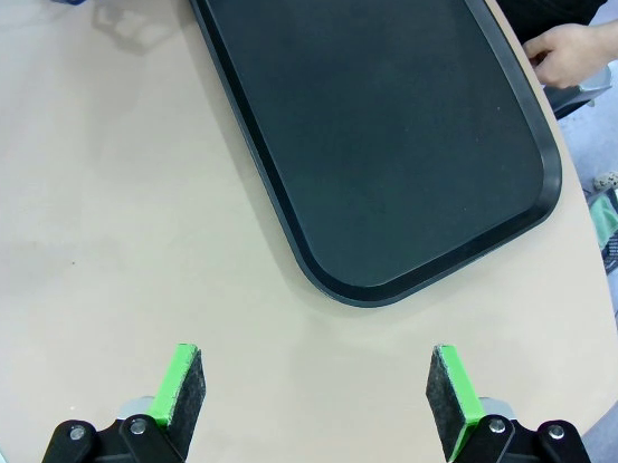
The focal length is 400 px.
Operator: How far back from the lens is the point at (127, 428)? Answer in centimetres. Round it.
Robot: 8 centimetres.
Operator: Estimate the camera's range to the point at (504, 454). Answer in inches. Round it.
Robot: 3 inches.
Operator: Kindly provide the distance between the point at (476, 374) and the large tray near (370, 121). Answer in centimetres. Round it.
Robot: 23 centimetres.
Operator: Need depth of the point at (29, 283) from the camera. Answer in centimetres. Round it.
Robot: 25 centimetres.
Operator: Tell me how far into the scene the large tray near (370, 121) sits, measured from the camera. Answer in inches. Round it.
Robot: 12 inches.
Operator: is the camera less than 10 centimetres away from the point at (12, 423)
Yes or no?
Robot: No.
